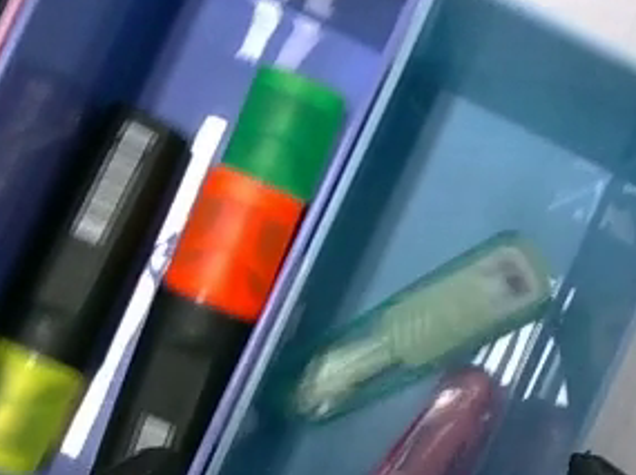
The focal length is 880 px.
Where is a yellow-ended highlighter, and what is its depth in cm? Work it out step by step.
Position in the image: (7, 420)
Edges: (20, 273), (117, 318)
Size in pixels = √((117 − 20)² + (318 − 273)²) = 107 px
Real size ≈ 2.8 cm
Distance from the camera = focal length × real size / size in pixels = 880 × 2.8 / 107 = 23.0 cm
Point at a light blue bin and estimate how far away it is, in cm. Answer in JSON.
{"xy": [509, 123], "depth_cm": 25.9}
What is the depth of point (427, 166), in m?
0.26
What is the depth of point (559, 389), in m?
0.23
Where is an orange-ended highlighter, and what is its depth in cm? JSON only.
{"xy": [251, 201], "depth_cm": 22.0}
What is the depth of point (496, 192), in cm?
26.0
